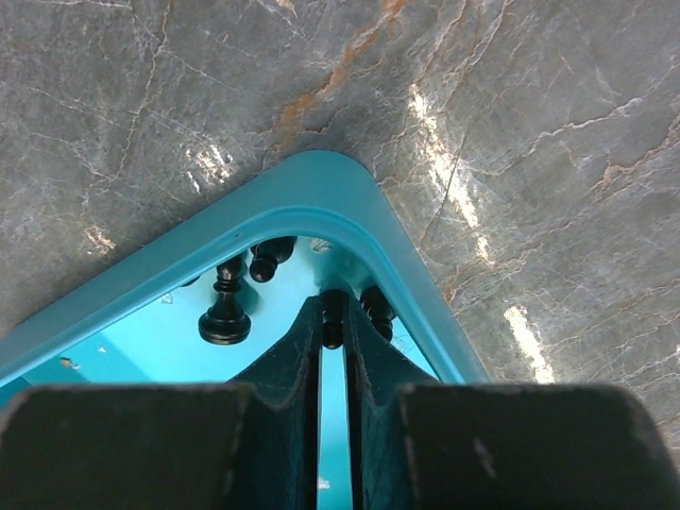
> Of the two, the spot at pixel (460,205) and the blue tray @ (319,181), which is closest to the camera?
The blue tray @ (319,181) is nearer the lens.
> The blue tray @ (319,181) to the spot at pixel (521,220), how far in mm?
About 78 millimetres.
> Need the farther of the spot at pixel (31,261) and the spot at pixel (344,85) from the camera.
The spot at pixel (31,261), by depth.
> Straight-line distance, the spot at pixel (357,125) to the spot at pixel (470,321) in mm?
Around 89 millimetres.
> Need to know if the spot at pixel (470,321) is further from the camera than the spot at pixel (357,125).
yes
